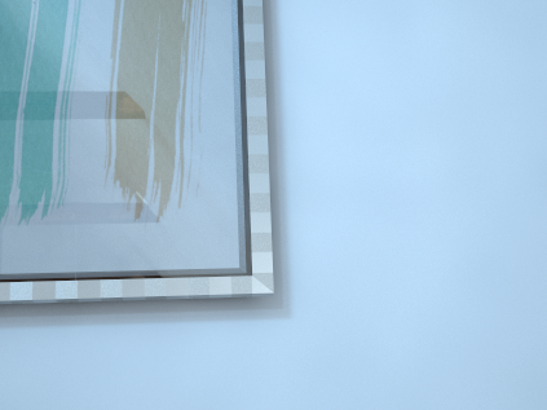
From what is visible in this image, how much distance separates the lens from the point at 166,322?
6.55 feet

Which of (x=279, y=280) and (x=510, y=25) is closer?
(x=279, y=280)

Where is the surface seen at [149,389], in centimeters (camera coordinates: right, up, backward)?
(-21, -31, -196)

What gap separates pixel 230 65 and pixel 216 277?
40cm

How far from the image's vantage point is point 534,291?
2047 millimetres

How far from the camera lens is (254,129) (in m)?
2.07

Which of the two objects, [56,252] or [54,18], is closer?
[56,252]

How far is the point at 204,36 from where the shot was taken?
2.13 m

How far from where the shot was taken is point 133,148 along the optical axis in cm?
206

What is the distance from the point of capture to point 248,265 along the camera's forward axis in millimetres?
2001

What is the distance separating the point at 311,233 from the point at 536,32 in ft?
1.99

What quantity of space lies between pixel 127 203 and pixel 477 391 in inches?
27.2

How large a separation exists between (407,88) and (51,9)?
0.66 metres

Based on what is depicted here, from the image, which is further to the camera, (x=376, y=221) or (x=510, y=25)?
(x=510, y=25)

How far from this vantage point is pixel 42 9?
213 cm

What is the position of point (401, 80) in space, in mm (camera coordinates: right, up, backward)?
(241, 234, -2160)

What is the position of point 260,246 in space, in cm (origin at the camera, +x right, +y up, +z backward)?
(-2, -7, -201)

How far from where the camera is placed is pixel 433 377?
199 cm

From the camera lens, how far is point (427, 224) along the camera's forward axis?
208 cm

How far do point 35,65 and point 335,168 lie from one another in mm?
555

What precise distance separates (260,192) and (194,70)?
0.26m
